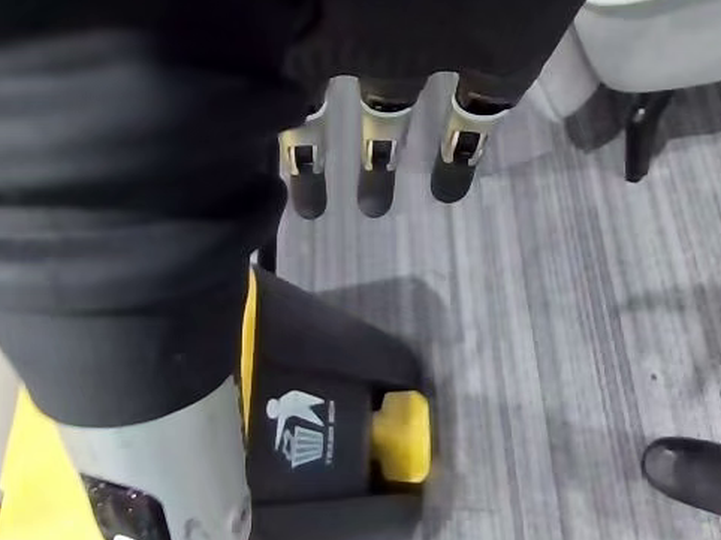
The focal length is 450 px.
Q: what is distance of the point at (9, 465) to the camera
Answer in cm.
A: 47.3 cm.
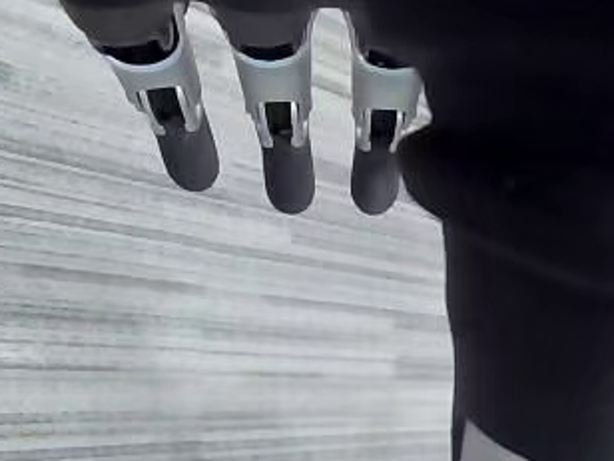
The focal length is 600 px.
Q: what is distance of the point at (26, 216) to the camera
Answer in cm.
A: 58.9 cm.
